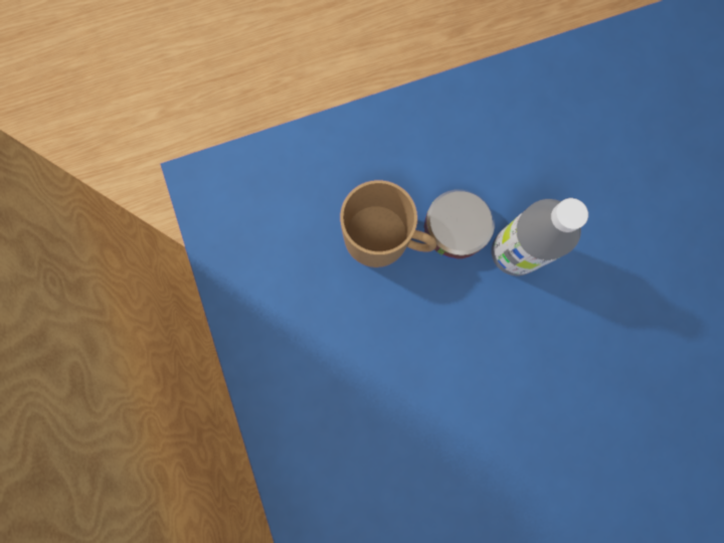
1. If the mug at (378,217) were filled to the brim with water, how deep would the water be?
About 0.084 metres
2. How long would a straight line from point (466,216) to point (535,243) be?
About 0.118 metres
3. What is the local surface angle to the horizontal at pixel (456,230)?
About 0°
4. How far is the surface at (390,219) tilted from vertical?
About 90°
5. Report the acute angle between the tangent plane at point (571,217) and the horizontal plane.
About 0°
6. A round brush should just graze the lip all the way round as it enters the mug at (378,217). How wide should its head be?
About 0.081 metres
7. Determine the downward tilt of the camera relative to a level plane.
About 80°
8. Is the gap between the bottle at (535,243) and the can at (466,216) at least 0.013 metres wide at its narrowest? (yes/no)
No
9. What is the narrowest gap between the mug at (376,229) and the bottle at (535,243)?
About 0.080 metres
